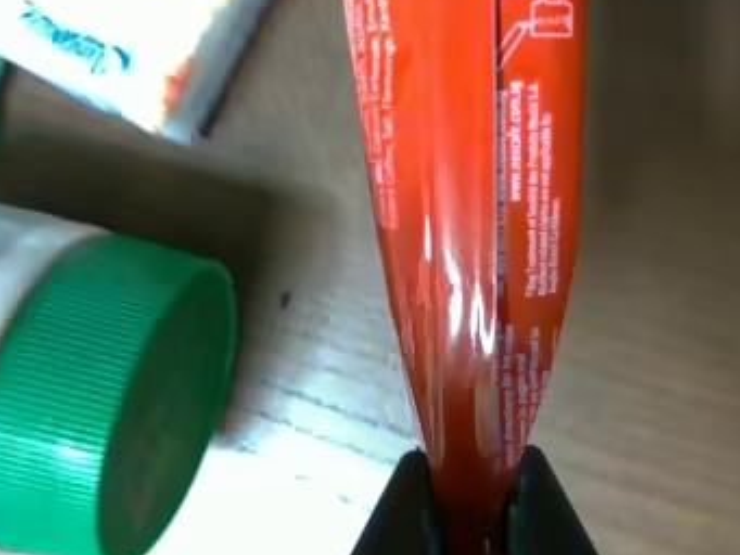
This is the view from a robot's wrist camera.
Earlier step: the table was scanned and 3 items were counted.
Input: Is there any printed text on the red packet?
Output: Yes, white text
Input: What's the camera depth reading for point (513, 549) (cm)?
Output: 7.6 centimeters
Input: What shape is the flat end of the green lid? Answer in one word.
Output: Round
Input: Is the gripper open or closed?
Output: Closed on the red packet
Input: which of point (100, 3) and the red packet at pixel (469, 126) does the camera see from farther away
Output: Point (100, 3)
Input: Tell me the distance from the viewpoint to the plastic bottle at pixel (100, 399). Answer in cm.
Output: 12.8 centimeters
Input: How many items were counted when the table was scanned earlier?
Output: 3 items
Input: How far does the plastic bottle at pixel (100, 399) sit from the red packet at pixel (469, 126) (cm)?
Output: 8.6 centimeters
